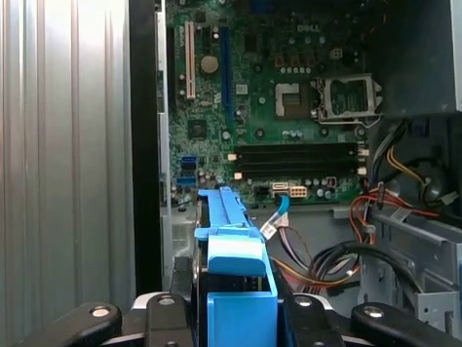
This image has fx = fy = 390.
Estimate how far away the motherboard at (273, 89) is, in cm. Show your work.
Real size ~ 21.6 cm
Edges: (272, 13), (275, 201)
Size in pixels = sqrt((275 - 272)**2 + (201 - 13)**2) = 188 px
Distance from the camera = focal length * real size / size in pixels = 390 * 21.6 / 188 = 44.8 cm
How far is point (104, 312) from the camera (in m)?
0.102
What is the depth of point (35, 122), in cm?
44.8
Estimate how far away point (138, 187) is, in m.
0.279
